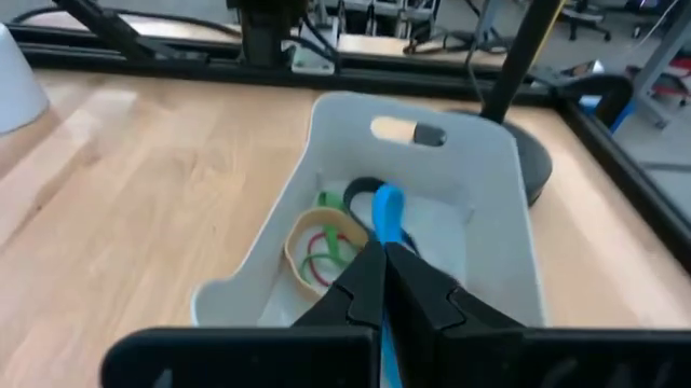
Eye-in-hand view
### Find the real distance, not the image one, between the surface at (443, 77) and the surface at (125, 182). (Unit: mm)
366 millimetres.

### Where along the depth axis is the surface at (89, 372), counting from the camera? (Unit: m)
0.182 metres.

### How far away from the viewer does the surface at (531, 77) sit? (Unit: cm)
44.0 centimetres.

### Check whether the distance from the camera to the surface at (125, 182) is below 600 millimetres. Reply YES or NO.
YES.

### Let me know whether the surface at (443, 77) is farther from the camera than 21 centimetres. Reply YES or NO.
YES.

